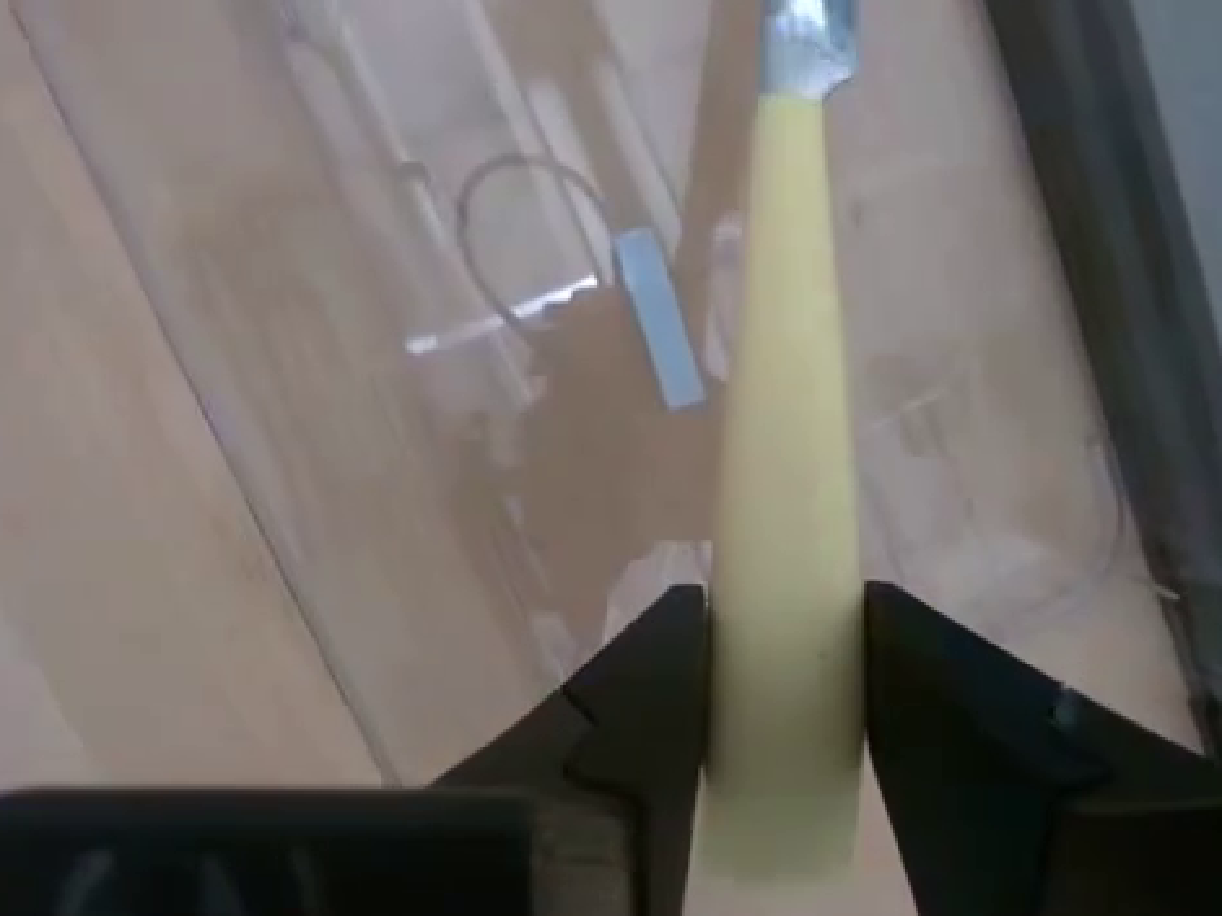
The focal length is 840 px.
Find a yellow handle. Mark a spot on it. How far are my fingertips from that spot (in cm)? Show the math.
Where the fingertips would meet: pixel (778, 615), depth ≈ 10.9 cm
Yellow handle: pixel (787, 585), depth ≈ 9.9 cm
Forward = object depth - fingertip depth = 9.9 - 10.9 = -1.0 cm
Right of the fingertips ≈ 0.0 cm
Down from the fingertips ≈ -0.5 cm
Total distance = √(forward² + right² + down²) = √((-1.0)² + 0.0² + (-0.5)²) = 1.1 cm
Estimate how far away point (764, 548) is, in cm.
10.1
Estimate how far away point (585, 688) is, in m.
0.074
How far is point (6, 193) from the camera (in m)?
0.171
